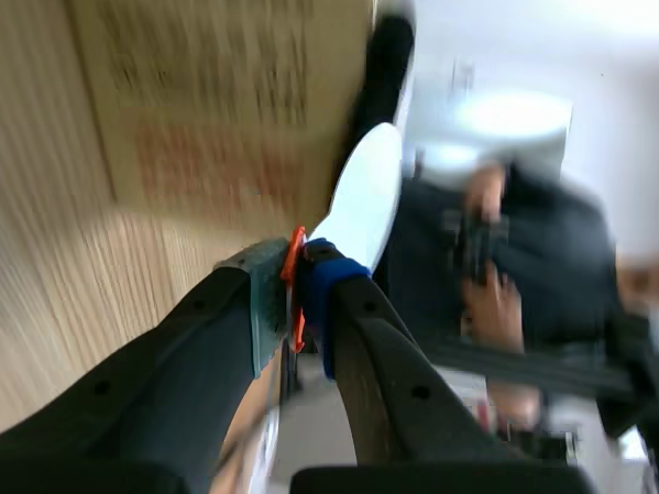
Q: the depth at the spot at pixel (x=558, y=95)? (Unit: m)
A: 2.469 m
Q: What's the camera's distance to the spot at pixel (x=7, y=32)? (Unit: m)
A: 0.131 m
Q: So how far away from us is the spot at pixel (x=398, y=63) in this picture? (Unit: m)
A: 0.145 m
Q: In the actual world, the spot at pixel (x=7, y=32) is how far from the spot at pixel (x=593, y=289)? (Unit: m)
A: 1.063 m
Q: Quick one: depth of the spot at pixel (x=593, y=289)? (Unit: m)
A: 0.931 m
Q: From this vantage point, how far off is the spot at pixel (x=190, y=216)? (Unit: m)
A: 0.195 m
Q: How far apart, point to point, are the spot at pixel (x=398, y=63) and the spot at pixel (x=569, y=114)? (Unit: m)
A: 2.825 m
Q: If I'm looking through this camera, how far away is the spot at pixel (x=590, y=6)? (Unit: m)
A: 1.845 m
